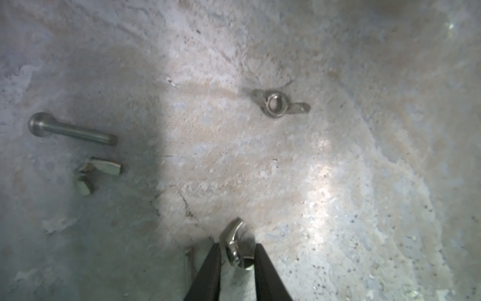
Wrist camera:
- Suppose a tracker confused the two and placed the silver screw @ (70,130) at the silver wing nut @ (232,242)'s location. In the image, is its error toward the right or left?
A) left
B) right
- B) right
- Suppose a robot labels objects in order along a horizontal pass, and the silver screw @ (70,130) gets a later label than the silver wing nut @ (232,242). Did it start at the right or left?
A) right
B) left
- A) right
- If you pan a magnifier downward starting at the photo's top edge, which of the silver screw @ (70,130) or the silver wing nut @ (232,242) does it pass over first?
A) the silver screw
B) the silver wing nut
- A) the silver screw
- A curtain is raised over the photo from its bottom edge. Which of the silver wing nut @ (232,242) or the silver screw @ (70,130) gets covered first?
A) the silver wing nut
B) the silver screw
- A) the silver wing nut
